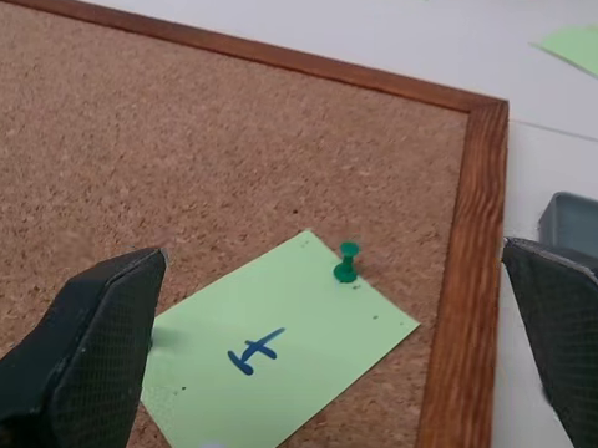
1. how far away is the green note @ <339, 326> from the camera in this shot
[inches]
5.6 inches
2. Quick check: the green note @ <339, 326> wider than 1 inch? (yes/no)
Yes
3. Need depth of the green pushpin from the camera. [inches]
6.1 inches
